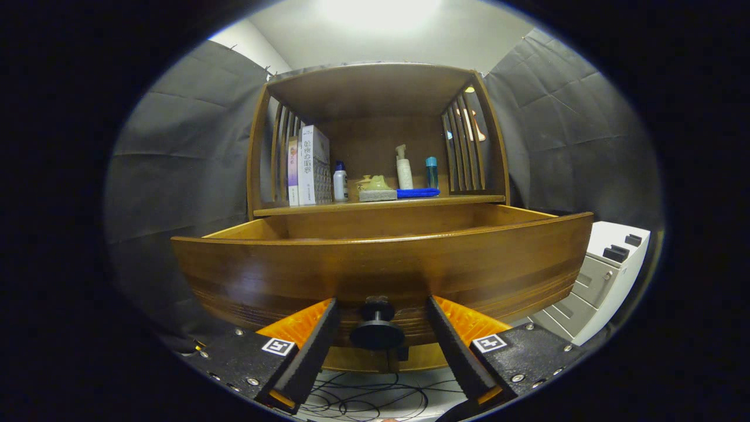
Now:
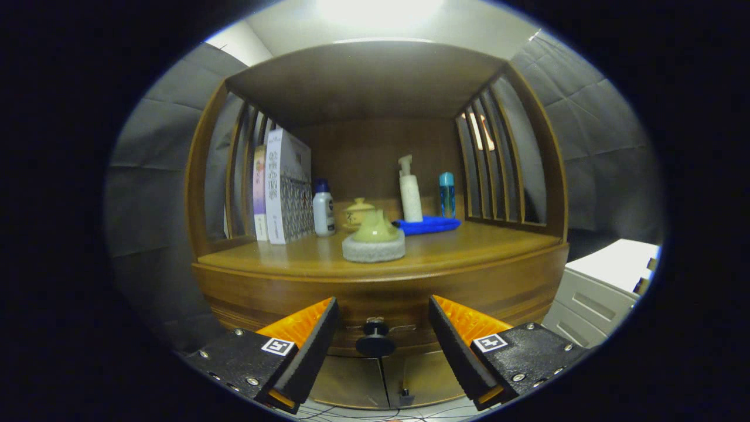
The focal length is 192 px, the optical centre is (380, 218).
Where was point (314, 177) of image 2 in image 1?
[332, 160]
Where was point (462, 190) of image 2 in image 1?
[445, 171]
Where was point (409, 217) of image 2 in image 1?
[403, 187]
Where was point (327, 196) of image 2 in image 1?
[343, 172]
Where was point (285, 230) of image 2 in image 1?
[315, 195]
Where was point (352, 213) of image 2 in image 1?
[361, 185]
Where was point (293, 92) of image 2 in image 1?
[317, 97]
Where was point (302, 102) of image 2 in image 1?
[323, 104]
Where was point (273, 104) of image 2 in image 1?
[300, 105]
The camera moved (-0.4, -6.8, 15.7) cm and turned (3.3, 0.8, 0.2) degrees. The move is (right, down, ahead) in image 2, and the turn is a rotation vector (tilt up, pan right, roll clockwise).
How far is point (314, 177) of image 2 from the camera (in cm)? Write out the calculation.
Same point in image 1: (332, 160)
Lens distortion: too large to triangulate
Depth by eye: about 49.9 cm
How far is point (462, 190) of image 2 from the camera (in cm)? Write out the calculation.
Same point in image 1: (445, 171)
Lens distortion: too large to triangulate
Depth by eye: about 51.0 cm
